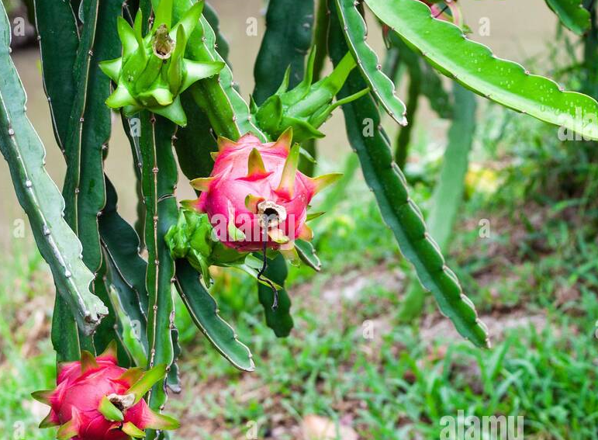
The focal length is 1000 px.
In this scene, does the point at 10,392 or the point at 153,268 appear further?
the point at 10,392

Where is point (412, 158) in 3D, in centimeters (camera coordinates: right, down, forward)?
(40, -21, 353)

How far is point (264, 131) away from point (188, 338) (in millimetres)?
1794

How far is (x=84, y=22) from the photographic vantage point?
3.55ft

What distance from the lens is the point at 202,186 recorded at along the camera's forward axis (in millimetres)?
926

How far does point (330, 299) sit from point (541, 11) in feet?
8.90

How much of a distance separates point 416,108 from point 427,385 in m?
0.64

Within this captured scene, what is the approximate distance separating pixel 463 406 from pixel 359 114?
42.6 inches

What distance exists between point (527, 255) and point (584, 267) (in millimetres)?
250

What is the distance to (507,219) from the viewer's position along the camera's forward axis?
9.50ft

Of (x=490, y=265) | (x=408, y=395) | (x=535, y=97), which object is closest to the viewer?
(x=535, y=97)

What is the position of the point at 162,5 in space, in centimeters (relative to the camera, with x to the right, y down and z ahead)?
(-12, -19, 90)

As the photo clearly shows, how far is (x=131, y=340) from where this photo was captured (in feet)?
8.10

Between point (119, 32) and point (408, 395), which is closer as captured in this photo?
point (119, 32)

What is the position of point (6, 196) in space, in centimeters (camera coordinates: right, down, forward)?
(-116, -9, 393)

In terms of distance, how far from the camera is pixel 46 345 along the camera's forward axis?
2777 mm

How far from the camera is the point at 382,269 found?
2.88 metres

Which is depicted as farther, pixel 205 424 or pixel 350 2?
pixel 205 424

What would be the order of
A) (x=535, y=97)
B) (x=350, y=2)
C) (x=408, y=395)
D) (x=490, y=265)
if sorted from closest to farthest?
(x=535, y=97) → (x=350, y=2) → (x=408, y=395) → (x=490, y=265)

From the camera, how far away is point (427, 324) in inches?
101

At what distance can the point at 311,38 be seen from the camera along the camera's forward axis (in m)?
1.39

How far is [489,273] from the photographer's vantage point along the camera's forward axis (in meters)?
2.71

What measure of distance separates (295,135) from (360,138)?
1.06 ft
